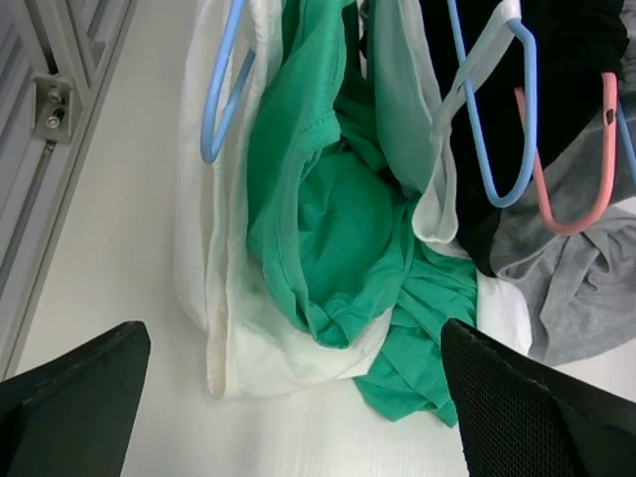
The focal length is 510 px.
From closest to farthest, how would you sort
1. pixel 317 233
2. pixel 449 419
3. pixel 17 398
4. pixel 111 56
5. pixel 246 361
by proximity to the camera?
pixel 17 398 < pixel 246 361 < pixel 317 233 < pixel 449 419 < pixel 111 56

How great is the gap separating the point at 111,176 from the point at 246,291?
8.63 inches

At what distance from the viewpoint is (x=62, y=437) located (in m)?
0.09

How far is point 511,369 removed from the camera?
0.10m

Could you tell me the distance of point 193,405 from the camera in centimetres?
41.6

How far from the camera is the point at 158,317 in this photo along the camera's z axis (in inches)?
17.26

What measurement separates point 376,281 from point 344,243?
0.04 meters

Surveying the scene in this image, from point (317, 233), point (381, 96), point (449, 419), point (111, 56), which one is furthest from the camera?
point (111, 56)

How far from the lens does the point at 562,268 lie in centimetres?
54.8

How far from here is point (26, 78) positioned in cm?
48.8

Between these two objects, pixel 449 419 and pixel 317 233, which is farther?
pixel 449 419

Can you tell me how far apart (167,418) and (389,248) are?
0.23m

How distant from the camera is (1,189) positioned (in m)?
0.44

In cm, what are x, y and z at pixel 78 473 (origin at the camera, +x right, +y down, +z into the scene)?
(-4.9, 4.8, 9.8)

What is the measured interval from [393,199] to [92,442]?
0.34 meters

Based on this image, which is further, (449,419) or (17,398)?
(449,419)

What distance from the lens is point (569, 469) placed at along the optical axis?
0.259 feet

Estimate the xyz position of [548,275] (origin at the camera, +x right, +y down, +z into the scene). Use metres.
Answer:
(0.244, 0.040, 0.547)

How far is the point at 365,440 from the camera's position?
0.44m

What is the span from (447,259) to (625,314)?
26.7 cm

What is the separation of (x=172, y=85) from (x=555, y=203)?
0.39m

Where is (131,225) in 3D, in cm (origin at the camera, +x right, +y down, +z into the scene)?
(-17.6, -1.2, 46.7)

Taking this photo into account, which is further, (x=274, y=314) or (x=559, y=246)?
(x=559, y=246)
